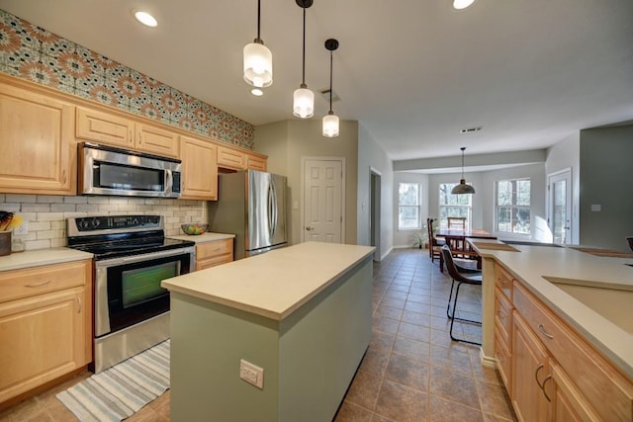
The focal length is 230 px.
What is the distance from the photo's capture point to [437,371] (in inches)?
72.4

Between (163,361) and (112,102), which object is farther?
(112,102)

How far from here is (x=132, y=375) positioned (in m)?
1.76

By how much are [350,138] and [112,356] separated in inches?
146

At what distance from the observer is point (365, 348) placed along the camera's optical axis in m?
1.98

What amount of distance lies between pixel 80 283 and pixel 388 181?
5.93 m

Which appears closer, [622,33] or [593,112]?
[622,33]

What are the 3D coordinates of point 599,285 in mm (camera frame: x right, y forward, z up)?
(1439, 1181, -377)

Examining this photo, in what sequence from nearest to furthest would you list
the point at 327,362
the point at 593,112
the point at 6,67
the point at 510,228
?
the point at 327,362 → the point at 6,67 → the point at 593,112 → the point at 510,228

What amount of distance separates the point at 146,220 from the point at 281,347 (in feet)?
7.86

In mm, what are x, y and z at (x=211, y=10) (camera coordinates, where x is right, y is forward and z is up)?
(-760, 1677, 1448)

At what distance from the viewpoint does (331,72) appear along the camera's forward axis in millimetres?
2260

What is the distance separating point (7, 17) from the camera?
1733 mm

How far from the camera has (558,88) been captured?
2664 millimetres

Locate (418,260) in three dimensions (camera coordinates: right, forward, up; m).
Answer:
(2.46, 5.57, -1.19)

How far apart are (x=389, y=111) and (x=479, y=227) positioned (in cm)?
569

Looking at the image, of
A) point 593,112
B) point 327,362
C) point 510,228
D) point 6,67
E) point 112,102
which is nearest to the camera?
point 327,362

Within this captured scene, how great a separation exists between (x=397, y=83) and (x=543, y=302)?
7.99 feet

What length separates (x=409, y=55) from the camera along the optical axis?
2.15m

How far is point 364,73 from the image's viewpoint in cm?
245

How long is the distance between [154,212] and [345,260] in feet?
7.57

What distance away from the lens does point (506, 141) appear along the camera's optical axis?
15.9 ft

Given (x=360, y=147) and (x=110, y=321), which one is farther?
(x=360, y=147)
